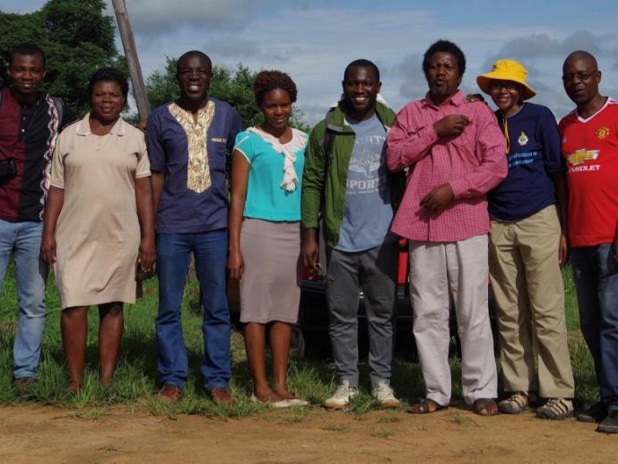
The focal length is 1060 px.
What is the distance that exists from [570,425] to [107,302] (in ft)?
8.58

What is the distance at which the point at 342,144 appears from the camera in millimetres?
5745

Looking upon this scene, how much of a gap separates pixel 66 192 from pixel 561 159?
2694 millimetres

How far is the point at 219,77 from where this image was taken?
29.0 metres

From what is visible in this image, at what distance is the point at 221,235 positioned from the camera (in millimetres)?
5921

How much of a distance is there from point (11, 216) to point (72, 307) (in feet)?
1.99

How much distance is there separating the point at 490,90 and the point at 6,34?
42.5 m

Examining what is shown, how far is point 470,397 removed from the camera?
18.8ft

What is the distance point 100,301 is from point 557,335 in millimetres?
2511

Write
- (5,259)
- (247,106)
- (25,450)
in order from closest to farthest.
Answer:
(25,450), (5,259), (247,106)

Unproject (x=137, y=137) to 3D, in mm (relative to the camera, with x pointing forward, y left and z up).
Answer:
(5968, 951, 524)

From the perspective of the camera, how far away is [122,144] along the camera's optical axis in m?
5.90

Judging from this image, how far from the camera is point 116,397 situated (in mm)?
6073

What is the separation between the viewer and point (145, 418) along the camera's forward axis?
18.9ft

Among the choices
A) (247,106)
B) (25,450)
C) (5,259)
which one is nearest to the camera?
(25,450)

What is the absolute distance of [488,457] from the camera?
15.8 feet

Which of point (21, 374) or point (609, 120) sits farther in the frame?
point (21, 374)

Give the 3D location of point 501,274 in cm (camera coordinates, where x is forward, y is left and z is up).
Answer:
(567, -104, -23)

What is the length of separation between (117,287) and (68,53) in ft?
132

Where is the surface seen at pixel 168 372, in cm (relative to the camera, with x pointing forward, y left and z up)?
(610, 80, -80)

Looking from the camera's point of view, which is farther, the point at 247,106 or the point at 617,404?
the point at 247,106

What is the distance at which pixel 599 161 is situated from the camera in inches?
208
